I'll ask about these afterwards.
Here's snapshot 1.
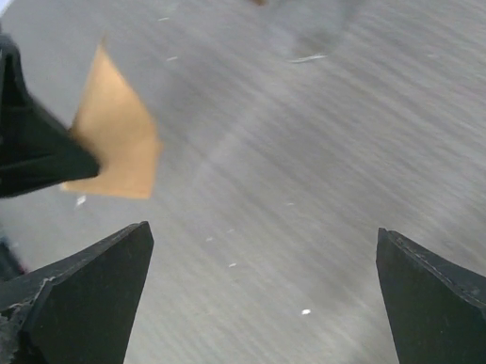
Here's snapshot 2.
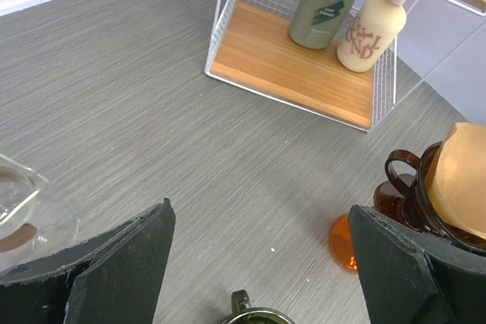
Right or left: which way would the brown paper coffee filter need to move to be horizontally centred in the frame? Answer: left
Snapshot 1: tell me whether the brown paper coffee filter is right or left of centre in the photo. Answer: left
